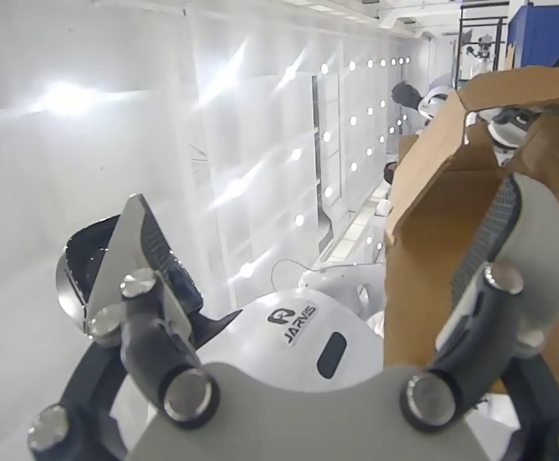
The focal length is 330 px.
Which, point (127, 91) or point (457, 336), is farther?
point (127, 91)

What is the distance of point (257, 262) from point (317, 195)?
6.364ft

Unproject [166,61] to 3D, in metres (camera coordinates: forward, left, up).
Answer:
(4.103, 1.454, 2.217)

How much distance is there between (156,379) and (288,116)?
616.0 cm

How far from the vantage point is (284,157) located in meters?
5.915

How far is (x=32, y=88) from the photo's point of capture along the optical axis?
10.715 ft

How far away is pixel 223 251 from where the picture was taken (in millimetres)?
5247

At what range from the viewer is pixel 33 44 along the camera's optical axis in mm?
3165

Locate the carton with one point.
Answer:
(439, 198)

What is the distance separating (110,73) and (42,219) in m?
1.798

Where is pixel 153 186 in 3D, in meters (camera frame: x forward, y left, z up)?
(4.312, 1.552, 0.582)

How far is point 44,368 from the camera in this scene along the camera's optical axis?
12.683ft

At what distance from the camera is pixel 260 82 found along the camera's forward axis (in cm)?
527.3

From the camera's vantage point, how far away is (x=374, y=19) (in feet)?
20.677

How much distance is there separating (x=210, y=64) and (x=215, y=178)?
1682 millimetres

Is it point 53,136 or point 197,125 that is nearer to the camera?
point 53,136

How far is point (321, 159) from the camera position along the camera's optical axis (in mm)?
6573

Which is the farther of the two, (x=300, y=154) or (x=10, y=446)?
(x=300, y=154)
